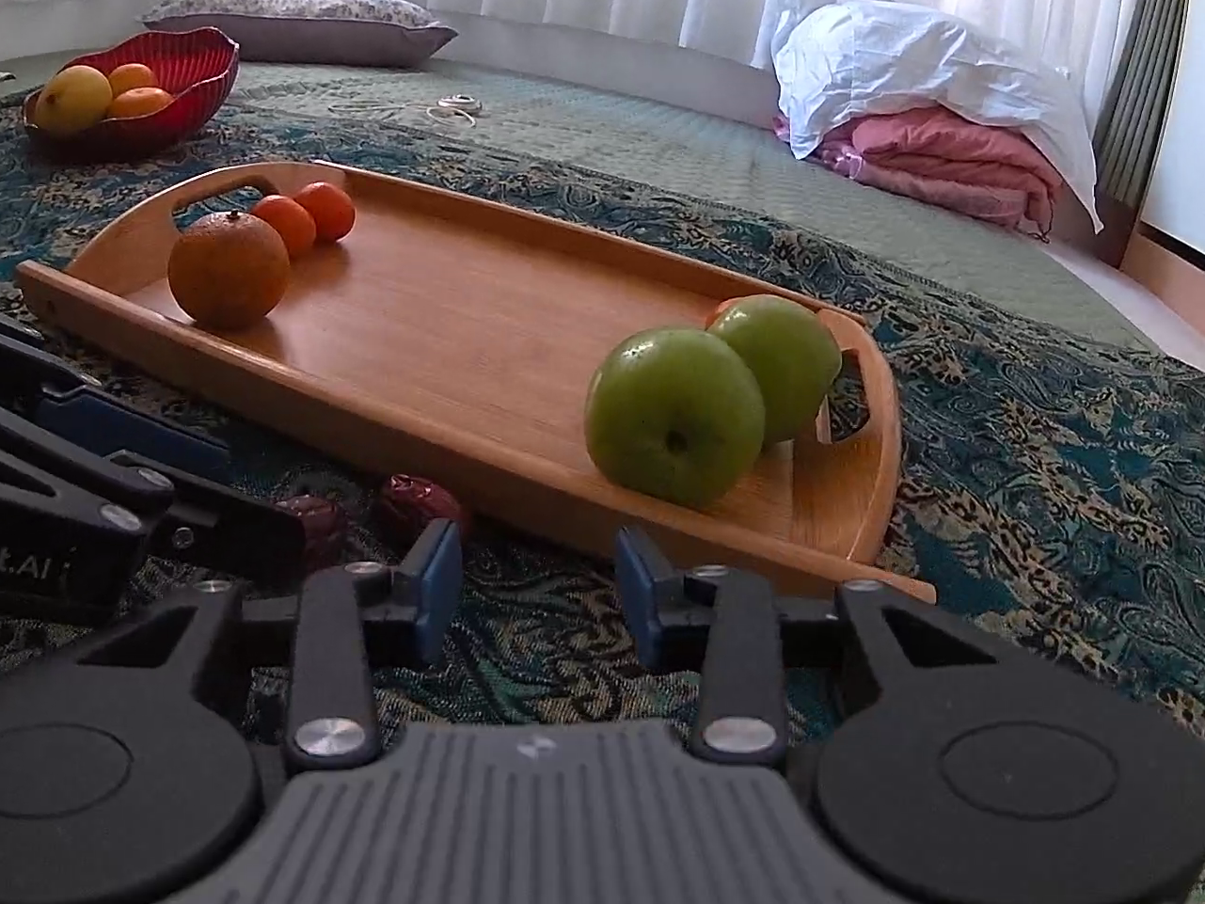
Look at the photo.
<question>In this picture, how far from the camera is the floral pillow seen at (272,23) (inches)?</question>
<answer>50.0 in</answer>
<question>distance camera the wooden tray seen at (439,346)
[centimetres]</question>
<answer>30.1 cm</answer>
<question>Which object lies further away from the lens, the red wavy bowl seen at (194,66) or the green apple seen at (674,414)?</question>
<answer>The red wavy bowl</answer>
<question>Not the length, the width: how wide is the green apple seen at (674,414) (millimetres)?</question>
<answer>56 mm</answer>
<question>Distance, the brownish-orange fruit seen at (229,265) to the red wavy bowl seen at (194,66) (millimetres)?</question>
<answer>516 mm</answer>
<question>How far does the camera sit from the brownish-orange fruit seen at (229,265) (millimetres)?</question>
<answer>257 mm</answer>
